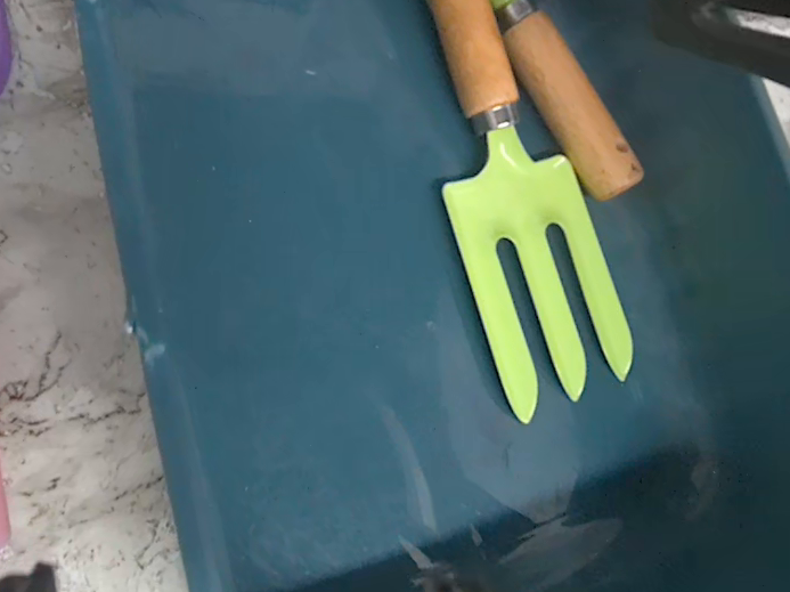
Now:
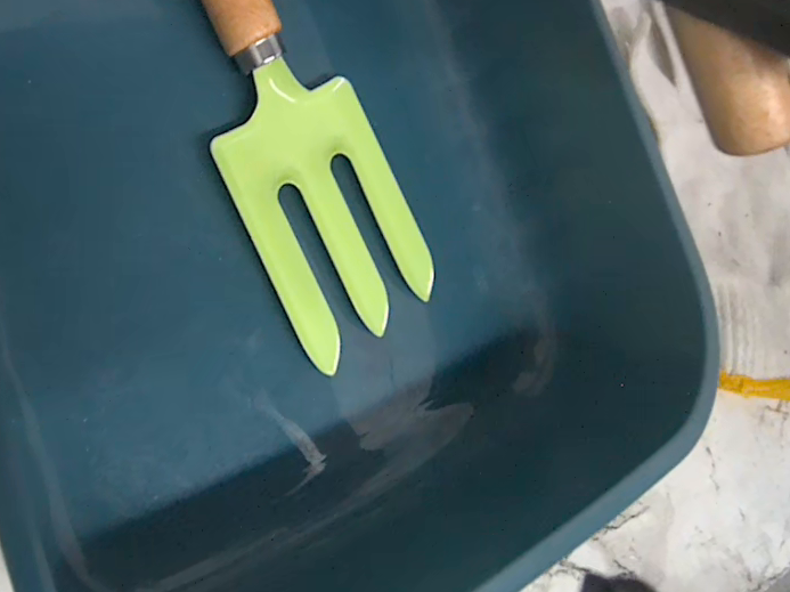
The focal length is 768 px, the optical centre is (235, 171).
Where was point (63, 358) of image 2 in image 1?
[232, 421]
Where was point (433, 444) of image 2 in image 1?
[578, 558]
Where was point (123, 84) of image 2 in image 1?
[299, 170]
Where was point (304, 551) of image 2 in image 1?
out of view
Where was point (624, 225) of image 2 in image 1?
out of view
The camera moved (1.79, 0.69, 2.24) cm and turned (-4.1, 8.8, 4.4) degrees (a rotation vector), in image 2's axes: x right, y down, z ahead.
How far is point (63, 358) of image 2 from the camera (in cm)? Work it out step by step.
Match in image 1: (232, 421)
Lens distortion: small, but non-square pixels can throw off triangulation
Depth ~ 23.8 cm
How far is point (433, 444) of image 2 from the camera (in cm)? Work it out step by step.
Match in image 1: (578, 558)
Lens distortion: small, but non-square pixels can throw off triangulation
Depth ~ 27.9 cm
